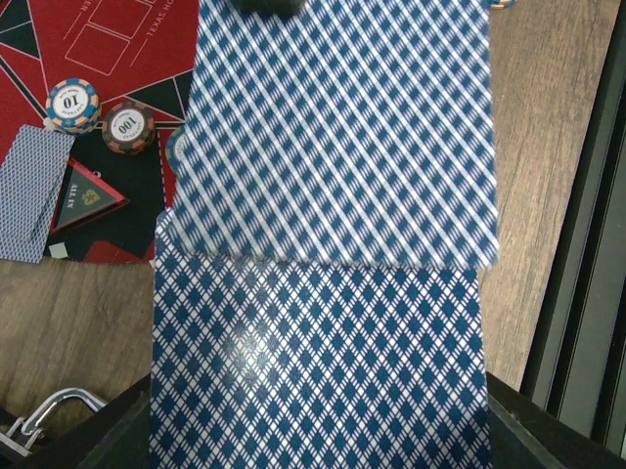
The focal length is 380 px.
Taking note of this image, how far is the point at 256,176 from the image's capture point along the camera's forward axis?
74mm

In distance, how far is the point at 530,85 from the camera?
28.9 cm

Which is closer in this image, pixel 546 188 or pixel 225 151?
pixel 225 151

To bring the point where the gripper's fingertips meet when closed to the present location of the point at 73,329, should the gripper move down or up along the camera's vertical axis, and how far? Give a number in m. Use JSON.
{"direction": "down", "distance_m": 0.032}

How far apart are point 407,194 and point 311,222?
0.019 metres

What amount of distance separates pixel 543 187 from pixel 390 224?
0.830 feet

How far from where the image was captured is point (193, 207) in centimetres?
7.1

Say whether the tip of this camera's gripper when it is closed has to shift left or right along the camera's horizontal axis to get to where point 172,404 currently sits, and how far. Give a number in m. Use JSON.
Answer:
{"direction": "left", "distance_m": 0.025}

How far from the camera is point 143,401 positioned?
2.60 inches

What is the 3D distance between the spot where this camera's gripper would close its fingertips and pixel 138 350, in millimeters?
219

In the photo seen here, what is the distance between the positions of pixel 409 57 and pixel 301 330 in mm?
59

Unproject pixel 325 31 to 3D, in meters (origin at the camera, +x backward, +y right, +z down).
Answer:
(-0.080, 0.002, -0.044)

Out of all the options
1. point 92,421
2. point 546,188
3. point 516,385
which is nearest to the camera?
point 92,421

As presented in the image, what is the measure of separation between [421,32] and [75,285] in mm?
294

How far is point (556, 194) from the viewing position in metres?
0.272

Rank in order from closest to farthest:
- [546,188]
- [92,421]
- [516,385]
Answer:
[92,421], [516,385], [546,188]

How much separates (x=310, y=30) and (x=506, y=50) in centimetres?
28.1

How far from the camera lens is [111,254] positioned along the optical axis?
281 mm

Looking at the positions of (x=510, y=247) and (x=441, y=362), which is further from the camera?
(x=510, y=247)

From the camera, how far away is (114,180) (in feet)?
0.959

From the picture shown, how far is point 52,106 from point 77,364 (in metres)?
0.194

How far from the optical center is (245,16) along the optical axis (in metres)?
0.081

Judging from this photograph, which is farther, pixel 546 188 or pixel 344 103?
pixel 546 188

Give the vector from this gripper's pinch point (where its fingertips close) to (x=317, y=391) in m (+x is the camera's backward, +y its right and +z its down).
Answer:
(0.029, -0.001, -0.008)

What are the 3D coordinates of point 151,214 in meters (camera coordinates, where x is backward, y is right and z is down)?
(-0.285, -0.124, -0.018)

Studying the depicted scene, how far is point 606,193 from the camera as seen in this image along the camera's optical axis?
0.269m

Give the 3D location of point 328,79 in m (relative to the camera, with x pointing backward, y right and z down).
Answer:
(-0.078, 0.002, -0.032)
